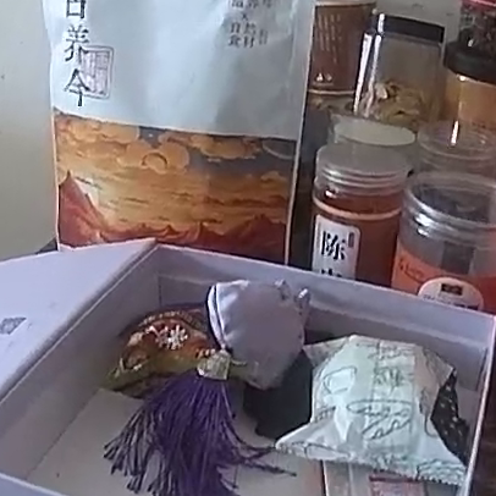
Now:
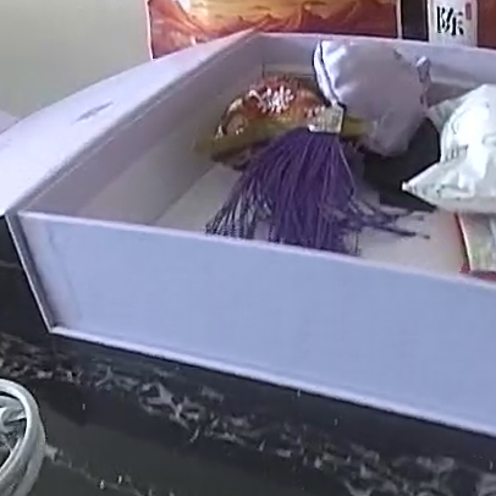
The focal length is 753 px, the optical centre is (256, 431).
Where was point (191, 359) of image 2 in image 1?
out of view
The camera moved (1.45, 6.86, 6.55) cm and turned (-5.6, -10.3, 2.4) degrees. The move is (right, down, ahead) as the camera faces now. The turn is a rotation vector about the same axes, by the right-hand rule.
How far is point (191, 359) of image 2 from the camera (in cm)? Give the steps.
Same point in image 1: out of view, so can't triangulate
Depth by eye ≈ 28.7 cm
